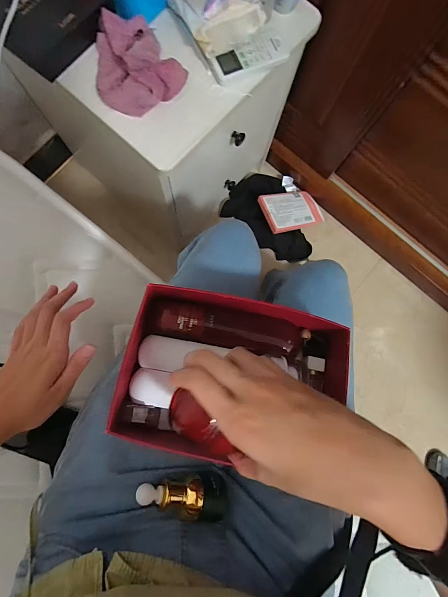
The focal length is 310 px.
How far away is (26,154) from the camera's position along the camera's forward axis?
0.805 m

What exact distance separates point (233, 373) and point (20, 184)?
1.516ft

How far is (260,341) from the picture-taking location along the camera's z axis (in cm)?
35.0

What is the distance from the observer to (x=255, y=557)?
0.316 m

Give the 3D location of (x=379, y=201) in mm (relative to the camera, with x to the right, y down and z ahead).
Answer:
(460, -287, 908)

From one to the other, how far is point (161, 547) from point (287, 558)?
128 millimetres

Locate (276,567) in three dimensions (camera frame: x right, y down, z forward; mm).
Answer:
(53, 270, 307)

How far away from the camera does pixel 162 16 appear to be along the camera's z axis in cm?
49.4

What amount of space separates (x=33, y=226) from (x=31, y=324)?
0.202 metres

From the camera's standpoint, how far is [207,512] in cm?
31.5

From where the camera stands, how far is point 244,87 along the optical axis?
0.490m

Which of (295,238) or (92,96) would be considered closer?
(92,96)

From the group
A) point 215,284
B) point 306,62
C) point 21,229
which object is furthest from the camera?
point 306,62

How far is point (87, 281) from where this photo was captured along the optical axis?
44.8 centimetres

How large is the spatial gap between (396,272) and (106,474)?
98.8 cm

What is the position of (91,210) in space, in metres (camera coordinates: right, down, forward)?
(-0.426, -0.283, 0.989)

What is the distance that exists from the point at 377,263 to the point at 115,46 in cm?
88.5

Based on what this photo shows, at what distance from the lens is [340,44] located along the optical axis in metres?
0.600

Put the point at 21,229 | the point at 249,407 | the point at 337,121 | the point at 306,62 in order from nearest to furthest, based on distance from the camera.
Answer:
the point at 249,407 < the point at 21,229 < the point at 306,62 < the point at 337,121

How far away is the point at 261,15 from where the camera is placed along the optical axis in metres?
0.435

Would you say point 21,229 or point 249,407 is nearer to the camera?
point 249,407

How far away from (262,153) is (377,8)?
0.420 metres

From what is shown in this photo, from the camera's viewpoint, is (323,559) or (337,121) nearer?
(323,559)
